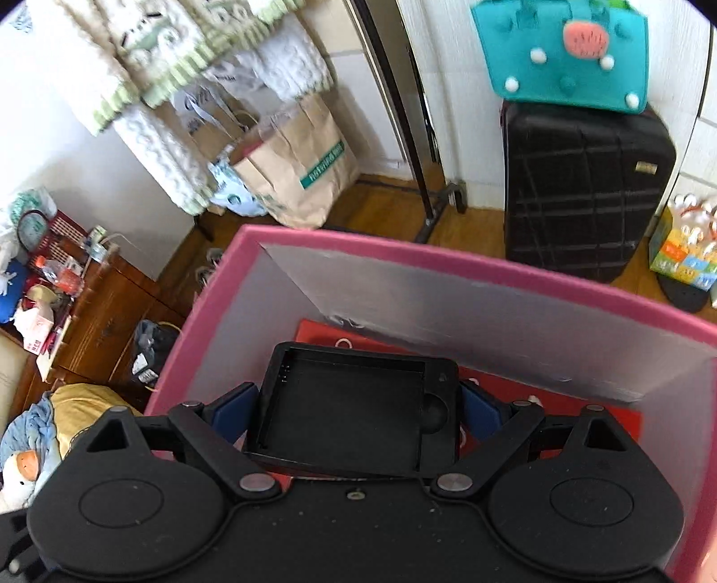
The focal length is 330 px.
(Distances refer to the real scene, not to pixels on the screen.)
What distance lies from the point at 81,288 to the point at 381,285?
0.984 metres

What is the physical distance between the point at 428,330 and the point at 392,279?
0.040 meters

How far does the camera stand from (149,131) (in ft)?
1.821

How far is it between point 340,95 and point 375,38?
55.3 centimetres

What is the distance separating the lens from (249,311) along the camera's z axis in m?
0.150

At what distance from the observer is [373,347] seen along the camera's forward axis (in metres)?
0.180

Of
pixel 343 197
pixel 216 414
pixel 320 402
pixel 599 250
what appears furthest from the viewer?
pixel 343 197

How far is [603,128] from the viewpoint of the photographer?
1.293 feet

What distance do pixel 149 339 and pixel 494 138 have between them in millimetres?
1093

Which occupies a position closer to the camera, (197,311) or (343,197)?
(197,311)

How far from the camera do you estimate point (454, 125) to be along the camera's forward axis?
2.524 feet

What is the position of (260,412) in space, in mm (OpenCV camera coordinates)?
(-35, 38, 117)

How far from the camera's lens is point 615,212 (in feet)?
1.725

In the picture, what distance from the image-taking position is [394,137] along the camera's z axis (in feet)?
3.344

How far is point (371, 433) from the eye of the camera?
0.110 metres

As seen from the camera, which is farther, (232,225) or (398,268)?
(232,225)

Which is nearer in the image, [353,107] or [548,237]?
[548,237]

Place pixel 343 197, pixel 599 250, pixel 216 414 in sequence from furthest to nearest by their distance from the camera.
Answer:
1. pixel 343 197
2. pixel 599 250
3. pixel 216 414

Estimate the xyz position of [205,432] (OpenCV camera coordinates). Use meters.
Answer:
(-0.037, 0.030, 0.073)

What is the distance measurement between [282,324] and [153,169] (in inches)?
28.43

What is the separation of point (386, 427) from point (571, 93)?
634 millimetres

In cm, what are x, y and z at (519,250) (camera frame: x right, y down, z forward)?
(41.5, -15.3, 75.1)

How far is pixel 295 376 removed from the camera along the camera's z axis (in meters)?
0.129
